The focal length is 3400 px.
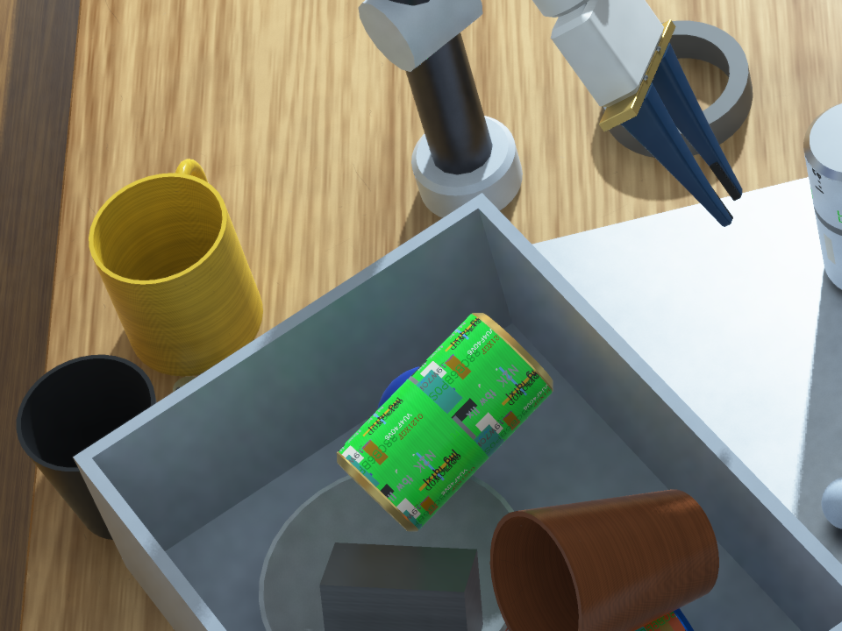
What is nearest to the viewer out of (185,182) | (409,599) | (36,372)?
(409,599)

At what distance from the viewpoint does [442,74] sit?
84.63 inches

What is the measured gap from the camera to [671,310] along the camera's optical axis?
2162mm

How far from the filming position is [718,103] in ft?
7.322

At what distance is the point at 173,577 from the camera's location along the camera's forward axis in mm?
1963

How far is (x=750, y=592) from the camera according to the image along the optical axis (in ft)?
6.618

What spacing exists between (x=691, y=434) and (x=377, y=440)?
18.1cm

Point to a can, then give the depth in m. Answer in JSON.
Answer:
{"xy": [445, 421], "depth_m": 1.955}

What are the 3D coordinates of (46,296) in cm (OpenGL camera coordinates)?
(-29.7, 1.5, -269.6)

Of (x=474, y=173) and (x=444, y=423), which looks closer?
(x=444, y=423)

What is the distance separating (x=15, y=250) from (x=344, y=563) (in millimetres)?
725

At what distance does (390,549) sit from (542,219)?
1.089ft

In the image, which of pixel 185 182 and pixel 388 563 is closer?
pixel 388 563

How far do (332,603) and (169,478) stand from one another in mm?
168

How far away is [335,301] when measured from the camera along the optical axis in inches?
81.36

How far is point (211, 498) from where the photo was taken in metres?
2.116

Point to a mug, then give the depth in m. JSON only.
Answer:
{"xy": [164, 245], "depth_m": 2.241}

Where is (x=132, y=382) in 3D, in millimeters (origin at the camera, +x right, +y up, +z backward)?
(-179, -42, -2114)

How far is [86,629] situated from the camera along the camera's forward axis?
6.905 ft
